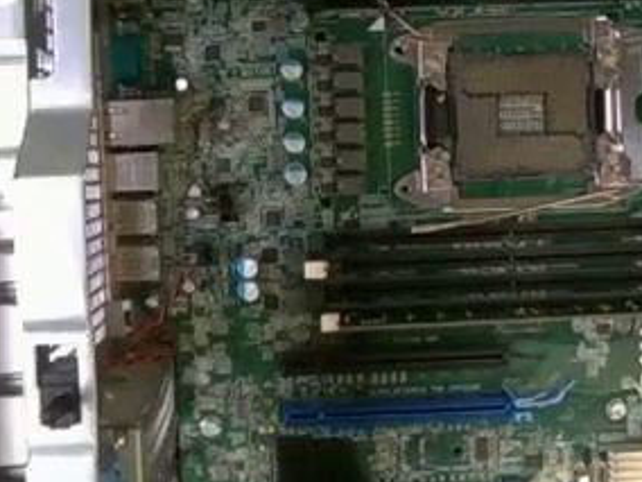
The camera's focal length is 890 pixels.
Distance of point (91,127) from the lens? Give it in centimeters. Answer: Point (91,127) sits about 21.5 centimeters away.
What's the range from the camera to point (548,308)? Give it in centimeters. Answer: Point (548,308) sits about 36.3 centimeters away.
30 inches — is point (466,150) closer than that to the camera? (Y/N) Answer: Y.
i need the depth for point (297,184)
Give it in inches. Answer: That's 13.9 inches.
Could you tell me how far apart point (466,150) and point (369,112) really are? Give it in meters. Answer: It comes to 0.041 meters.
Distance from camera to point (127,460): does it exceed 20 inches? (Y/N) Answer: N.
